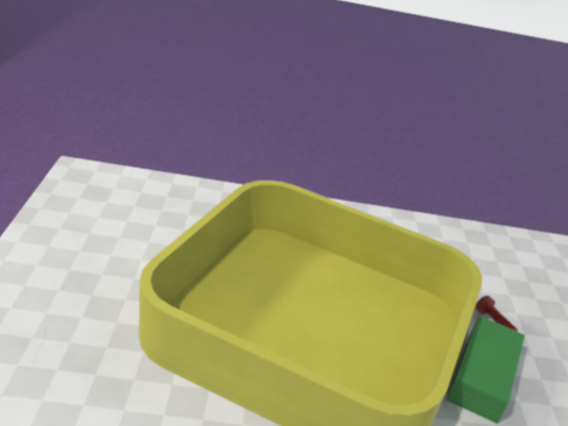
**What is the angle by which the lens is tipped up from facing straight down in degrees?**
57 deg.

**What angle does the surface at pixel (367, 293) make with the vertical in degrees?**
90 deg.

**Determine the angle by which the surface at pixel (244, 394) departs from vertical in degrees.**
0 deg.

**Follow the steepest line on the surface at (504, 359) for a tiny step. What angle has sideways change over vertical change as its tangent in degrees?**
90 deg.

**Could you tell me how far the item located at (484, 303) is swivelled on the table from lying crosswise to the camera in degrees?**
63 deg.

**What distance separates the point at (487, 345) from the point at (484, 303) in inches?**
2 inches.

